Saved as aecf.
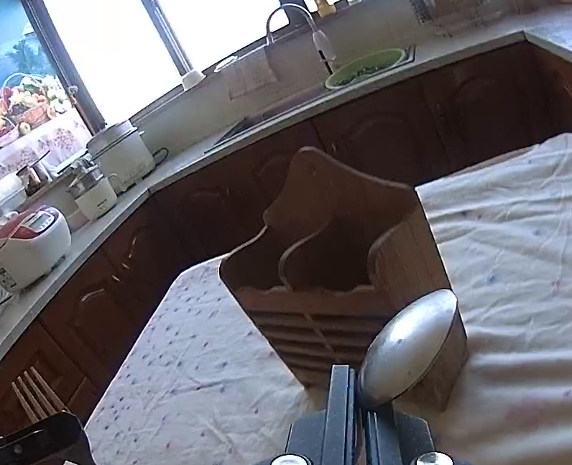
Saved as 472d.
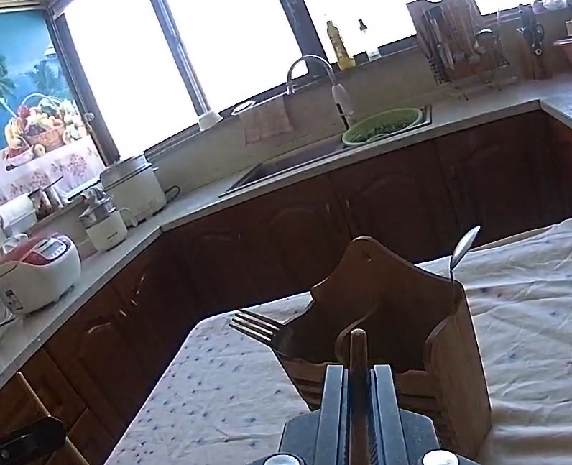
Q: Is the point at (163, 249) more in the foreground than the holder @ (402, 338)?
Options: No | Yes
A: No
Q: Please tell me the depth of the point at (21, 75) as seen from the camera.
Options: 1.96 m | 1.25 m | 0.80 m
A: 1.96 m
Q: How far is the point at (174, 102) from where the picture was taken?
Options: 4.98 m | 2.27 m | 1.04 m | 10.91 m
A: 2.27 m
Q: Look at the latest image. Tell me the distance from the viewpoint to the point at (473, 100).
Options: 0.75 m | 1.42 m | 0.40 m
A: 1.42 m
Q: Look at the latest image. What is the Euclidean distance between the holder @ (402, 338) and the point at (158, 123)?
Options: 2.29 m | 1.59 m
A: 2.29 m
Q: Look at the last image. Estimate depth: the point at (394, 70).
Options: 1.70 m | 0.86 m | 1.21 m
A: 1.70 m
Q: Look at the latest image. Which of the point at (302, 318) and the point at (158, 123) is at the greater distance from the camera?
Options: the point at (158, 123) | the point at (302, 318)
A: the point at (158, 123)
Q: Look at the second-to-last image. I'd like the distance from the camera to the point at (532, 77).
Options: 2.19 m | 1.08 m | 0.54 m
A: 1.08 m
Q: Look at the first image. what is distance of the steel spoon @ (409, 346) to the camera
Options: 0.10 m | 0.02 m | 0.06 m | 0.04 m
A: 0.10 m
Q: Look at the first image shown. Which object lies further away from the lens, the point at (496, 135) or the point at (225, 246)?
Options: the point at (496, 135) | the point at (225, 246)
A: the point at (225, 246)
